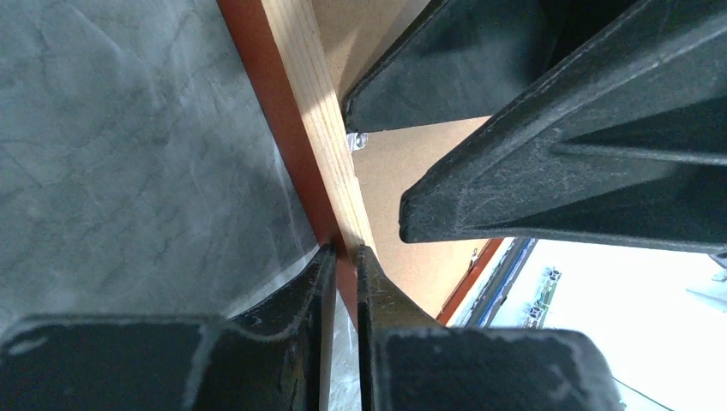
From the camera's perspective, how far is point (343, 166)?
120 millimetres

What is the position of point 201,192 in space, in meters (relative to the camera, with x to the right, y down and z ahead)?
(-0.046, -0.005, 0.106)

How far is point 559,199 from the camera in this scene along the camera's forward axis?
8.5cm

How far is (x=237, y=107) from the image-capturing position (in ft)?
0.34

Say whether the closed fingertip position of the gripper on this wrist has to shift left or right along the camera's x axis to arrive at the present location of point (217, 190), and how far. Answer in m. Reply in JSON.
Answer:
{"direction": "left", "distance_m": 0.037}

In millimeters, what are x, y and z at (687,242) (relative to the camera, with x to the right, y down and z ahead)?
(75, 8, 84)

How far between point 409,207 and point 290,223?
0.07 m

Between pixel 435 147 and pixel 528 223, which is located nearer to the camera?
pixel 528 223

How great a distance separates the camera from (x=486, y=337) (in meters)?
0.03

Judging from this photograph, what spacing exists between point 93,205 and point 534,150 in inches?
3.86

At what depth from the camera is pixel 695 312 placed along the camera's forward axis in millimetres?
875

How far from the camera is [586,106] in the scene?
6.8 centimetres

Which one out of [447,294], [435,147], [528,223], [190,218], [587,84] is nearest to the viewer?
[587,84]

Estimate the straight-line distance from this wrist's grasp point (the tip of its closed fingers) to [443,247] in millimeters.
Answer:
121

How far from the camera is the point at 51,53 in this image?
0.07 meters

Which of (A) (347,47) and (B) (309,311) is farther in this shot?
(A) (347,47)

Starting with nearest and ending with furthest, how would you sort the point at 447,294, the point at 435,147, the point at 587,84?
the point at 587,84 → the point at 435,147 → the point at 447,294

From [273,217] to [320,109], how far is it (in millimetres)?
46

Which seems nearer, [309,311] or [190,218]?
[309,311]

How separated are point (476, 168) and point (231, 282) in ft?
0.30

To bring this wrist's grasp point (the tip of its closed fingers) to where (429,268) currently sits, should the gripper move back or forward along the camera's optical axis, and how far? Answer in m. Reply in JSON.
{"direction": "forward", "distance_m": 0.101}

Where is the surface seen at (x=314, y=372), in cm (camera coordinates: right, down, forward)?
(-0.9, 3.2, 7.2)

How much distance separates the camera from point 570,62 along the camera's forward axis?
6.9 cm

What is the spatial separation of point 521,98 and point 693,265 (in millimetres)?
1119

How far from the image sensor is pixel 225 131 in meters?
0.10

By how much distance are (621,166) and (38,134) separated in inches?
4.87

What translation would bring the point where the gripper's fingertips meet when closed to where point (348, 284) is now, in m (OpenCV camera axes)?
(0.000, 0.015, 0.008)
